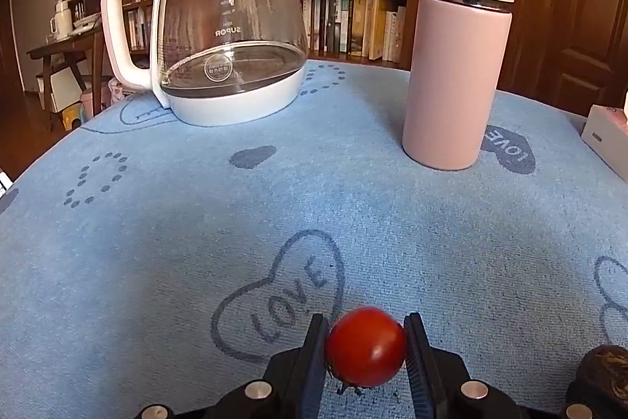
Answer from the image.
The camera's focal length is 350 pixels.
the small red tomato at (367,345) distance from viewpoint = 104 millimetres.
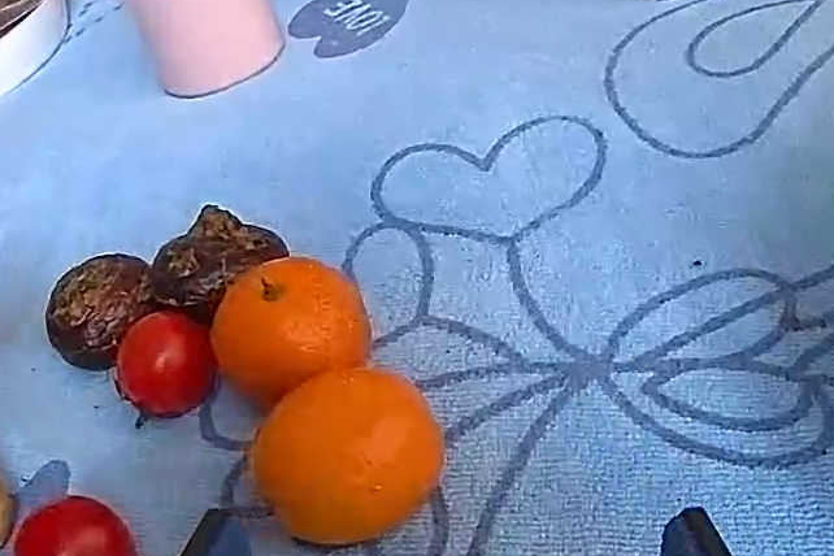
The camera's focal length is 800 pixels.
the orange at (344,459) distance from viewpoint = 157 millimetres.
